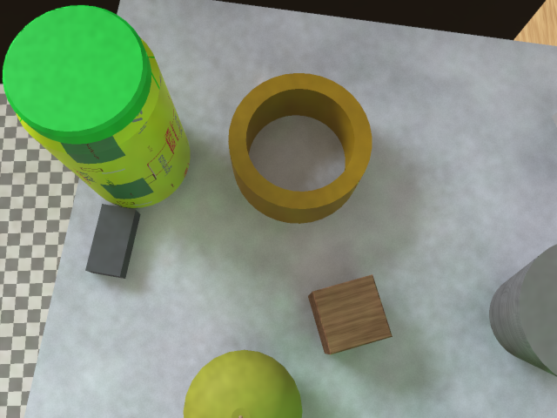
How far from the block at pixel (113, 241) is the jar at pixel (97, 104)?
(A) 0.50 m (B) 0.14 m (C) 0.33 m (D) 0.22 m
B
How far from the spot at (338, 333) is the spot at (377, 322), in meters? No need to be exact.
0.03 m
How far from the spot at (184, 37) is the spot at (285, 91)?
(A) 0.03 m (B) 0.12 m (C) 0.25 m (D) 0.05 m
B
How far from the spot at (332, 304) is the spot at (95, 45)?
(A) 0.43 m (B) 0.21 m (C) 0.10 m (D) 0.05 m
B
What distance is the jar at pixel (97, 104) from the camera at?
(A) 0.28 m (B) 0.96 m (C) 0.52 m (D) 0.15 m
A
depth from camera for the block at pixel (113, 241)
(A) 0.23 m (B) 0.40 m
B
